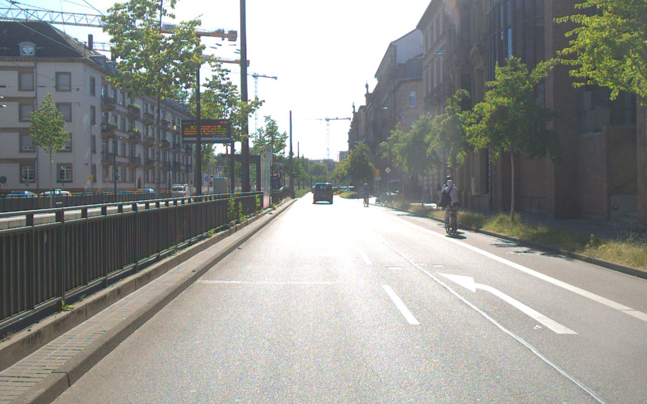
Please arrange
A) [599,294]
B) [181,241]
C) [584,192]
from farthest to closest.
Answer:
[584,192]
[181,241]
[599,294]

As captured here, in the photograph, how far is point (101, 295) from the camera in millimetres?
7495

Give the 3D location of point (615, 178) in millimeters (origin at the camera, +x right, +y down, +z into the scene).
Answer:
(10092, -759, 23066)

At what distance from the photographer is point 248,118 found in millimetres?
25679

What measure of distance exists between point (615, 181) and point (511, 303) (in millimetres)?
15983

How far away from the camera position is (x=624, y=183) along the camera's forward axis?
23086mm

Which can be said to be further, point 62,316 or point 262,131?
point 262,131

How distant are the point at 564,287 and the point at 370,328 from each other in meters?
4.70

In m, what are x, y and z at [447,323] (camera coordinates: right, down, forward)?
(1.44, 1.34, 7.75)

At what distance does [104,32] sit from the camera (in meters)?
13.0

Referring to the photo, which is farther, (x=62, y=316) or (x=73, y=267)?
(x=73, y=267)

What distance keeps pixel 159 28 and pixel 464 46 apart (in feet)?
105

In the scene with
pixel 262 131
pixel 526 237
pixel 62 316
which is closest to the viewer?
pixel 62 316

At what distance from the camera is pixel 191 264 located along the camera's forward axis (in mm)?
11953

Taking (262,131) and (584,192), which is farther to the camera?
(262,131)

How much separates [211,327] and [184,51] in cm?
741

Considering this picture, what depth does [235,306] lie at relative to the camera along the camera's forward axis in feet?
27.9

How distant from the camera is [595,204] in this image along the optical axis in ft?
87.5

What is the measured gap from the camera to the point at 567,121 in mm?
27462

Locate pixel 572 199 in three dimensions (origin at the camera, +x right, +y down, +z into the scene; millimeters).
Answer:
(10268, -100, 27554)

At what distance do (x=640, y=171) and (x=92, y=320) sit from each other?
1857 cm

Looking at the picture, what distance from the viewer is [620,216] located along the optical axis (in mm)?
22819

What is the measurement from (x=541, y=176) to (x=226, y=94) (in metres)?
16.8
